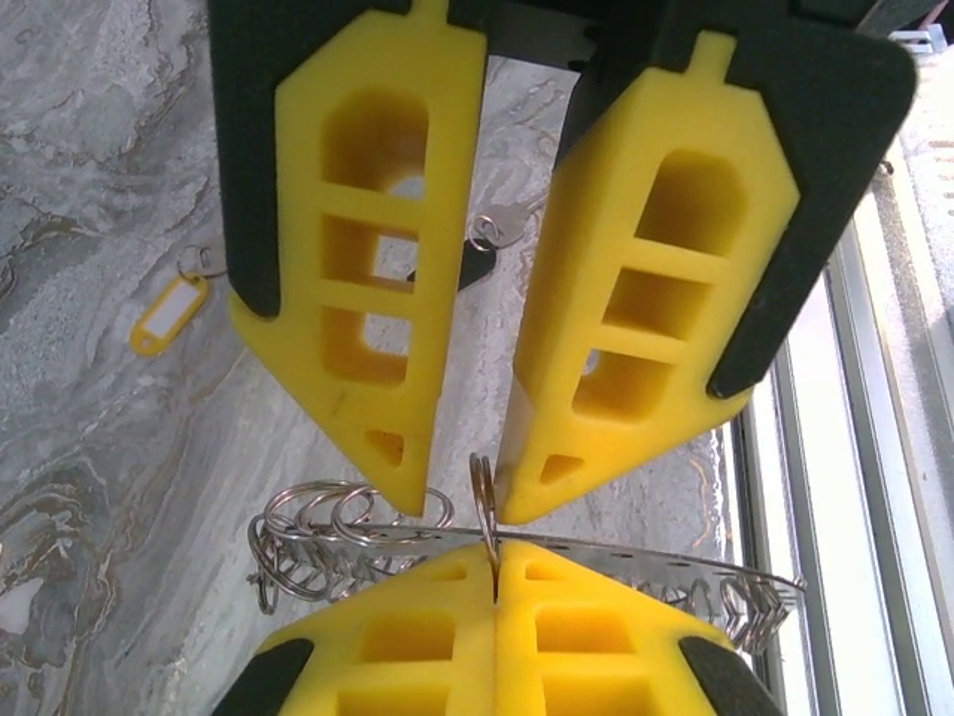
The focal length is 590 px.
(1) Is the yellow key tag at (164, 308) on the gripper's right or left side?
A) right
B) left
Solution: B) left
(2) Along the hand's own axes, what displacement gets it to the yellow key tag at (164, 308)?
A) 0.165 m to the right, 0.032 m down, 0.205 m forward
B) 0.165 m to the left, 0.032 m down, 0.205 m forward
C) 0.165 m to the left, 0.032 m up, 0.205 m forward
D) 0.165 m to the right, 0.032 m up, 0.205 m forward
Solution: B) 0.165 m to the left, 0.032 m down, 0.205 m forward
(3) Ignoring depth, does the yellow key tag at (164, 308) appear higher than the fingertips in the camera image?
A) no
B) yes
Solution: B) yes
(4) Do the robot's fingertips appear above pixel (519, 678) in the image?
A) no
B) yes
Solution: B) yes
